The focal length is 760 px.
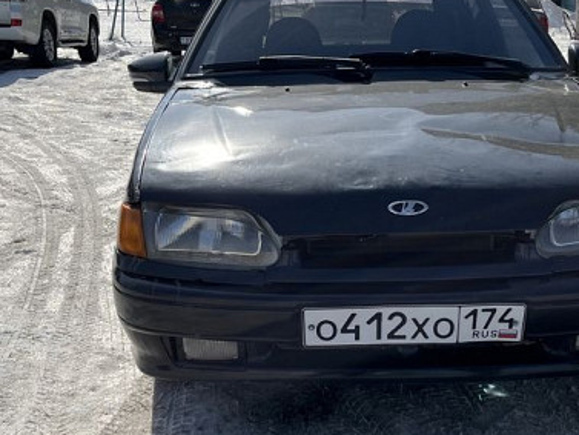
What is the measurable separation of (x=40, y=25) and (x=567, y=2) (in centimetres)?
3262

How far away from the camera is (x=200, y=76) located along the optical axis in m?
3.17

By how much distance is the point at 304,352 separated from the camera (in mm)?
2067

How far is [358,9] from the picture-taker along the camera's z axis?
3396mm

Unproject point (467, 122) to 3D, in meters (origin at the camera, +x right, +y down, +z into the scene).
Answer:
(0.58, -0.31, 2.44)

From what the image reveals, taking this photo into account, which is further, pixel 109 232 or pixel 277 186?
pixel 109 232

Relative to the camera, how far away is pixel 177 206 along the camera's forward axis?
6.95 ft

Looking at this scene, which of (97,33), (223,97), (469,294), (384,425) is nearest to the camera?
(469,294)

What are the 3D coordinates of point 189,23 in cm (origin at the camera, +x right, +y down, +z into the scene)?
(-168, -329, 1343)

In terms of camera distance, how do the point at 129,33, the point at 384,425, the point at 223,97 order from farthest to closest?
the point at 129,33
the point at 223,97
the point at 384,425

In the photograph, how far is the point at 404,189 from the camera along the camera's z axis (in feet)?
6.66

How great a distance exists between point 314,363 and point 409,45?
168 centimetres

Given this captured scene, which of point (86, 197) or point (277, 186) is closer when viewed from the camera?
point (277, 186)

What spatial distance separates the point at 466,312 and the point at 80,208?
3.57 m

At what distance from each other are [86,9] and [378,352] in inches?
528

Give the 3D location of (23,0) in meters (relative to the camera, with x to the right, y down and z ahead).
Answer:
(-3.81, -3.10, 11.58)

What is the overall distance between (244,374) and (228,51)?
1637 millimetres

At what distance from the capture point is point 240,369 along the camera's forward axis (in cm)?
212

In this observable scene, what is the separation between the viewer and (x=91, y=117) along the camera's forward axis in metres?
8.44

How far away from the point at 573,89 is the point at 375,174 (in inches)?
47.6

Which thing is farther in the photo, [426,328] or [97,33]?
[97,33]

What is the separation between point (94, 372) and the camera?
2913mm

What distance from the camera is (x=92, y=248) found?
4.29m
